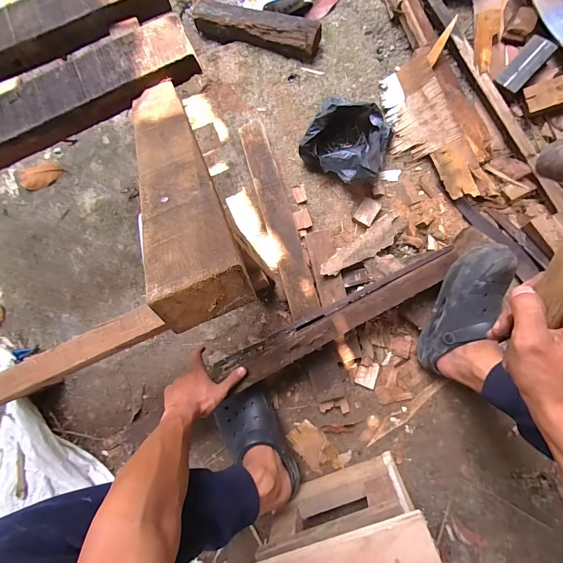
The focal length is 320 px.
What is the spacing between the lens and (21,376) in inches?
17.57

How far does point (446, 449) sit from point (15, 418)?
3.008 ft

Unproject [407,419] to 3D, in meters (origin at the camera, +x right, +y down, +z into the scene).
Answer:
(0.265, 0.291, 0.667)

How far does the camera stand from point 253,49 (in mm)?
766

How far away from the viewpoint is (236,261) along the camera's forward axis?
0.185 metres

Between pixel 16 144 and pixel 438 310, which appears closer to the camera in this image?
pixel 16 144

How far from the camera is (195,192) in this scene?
0.239 m

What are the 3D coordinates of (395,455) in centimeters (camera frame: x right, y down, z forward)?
(23.8, 36.4, 66.2)

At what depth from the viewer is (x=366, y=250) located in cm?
66.9

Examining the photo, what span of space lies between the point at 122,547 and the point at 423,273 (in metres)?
0.557

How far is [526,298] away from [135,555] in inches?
14.64

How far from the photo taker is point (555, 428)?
0.851 feet

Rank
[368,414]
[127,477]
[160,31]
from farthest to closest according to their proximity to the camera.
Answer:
1. [368,414]
2. [160,31]
3. [127,477]

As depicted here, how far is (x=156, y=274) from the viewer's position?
193mm

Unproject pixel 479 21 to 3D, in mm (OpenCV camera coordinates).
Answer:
(444, -584, 710)

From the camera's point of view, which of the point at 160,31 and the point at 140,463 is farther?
the point at 160,31

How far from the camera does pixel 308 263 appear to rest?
0.677 m

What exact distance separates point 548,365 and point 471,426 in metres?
0.491

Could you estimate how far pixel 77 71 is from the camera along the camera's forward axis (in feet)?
1.321

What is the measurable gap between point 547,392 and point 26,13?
0.741 metres

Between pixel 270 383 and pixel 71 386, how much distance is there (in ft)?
1.488

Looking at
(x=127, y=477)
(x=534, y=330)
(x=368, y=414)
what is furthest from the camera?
(x=368, y=414)

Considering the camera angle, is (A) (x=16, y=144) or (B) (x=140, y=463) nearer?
(B) (x=140, y=463)
